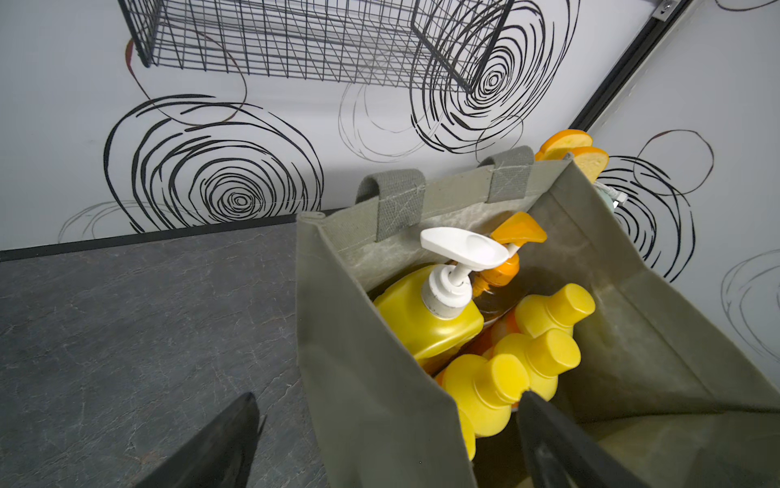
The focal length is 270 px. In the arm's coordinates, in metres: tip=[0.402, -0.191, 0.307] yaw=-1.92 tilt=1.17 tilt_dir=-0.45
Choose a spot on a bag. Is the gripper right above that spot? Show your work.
Bag: pixel (664, 392)
Going straight down, the gripper lands at: (331, 459)
Gap right in the picture ≈ 0.221 m
Gap up in the picture ≈ 0.027 m
Picture right, in the arm's axes = (cos(yaw), sin(yaw)) = (cos(-1.92), sin(-1.92)) = (-0.342, -0.940)
Picture up, in the arm's axes = (-sin(yaw), cos(yaw)) = (0.940, -0.342)
Move = gap right · picture right + gap up · picture up = 0.221 · (-0.342, -0.940) + 0.027 · (0.940, -0.342) = (-0.050, -0.217) m
New position = tip + move = (0.402, -0.191) + (-0.050, -0.217) = (0.352, -0.408) m
Length of the move = √((-0.050)² + (-0.217)²) = 0.223 m
Lined up (within 0.02 m)? 0.223 ≥ 0.02, so no
